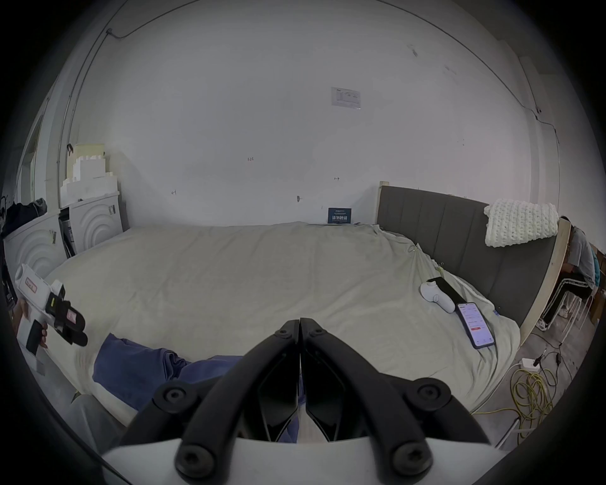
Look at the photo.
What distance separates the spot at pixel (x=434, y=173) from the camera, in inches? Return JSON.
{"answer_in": 48.3}
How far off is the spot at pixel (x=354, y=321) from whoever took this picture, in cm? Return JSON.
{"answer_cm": 39.1}
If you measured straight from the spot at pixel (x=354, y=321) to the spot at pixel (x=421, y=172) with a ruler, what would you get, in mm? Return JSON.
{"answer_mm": 1436}
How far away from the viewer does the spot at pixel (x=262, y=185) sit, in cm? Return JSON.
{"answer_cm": 118.6}
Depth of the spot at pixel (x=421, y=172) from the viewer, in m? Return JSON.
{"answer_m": 1.222}
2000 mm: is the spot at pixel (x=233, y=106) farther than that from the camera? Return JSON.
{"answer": false}
